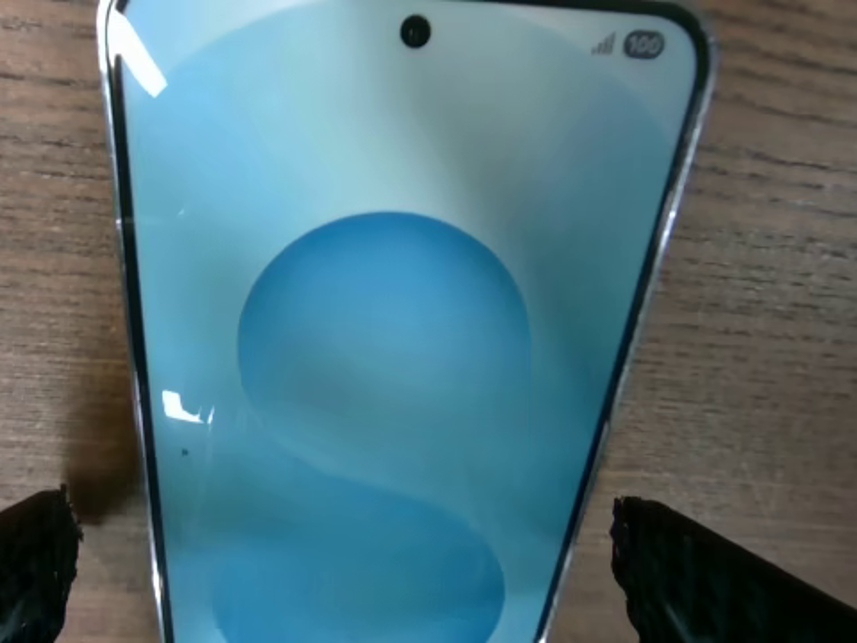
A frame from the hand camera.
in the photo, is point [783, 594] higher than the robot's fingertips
No.

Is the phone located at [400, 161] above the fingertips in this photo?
Yes.

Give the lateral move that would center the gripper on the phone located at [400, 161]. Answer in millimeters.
Right 6 millimetres.

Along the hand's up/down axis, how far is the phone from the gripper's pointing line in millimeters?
Up 59 millimetres.

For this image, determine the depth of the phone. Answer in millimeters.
72 millimetres.

